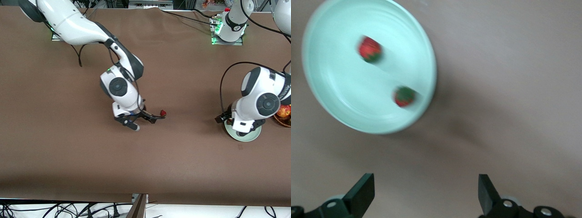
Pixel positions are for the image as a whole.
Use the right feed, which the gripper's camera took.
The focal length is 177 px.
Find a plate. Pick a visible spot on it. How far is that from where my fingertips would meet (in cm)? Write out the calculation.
Where the fingertips would meet: pixel (426, 177), depth: about 16.4 cm
Plate: pixel (336, 95), depth: about 28.8 cm
Forward = object depth - fingertip depth = 28.8 - 16.4 = 12.4 cm
Right of the fingertips: about -15.6 cm
Down from the fingertips: about -8.8 cm
Distance = sqrt(forward^2 + right^2 + down^2) = sqrt(12.4^2 + (-15.6)^2 + (-8.8)^2) = 21.8 cm
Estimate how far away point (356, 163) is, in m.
0.336
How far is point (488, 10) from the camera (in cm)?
23.8
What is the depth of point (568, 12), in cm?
22.7
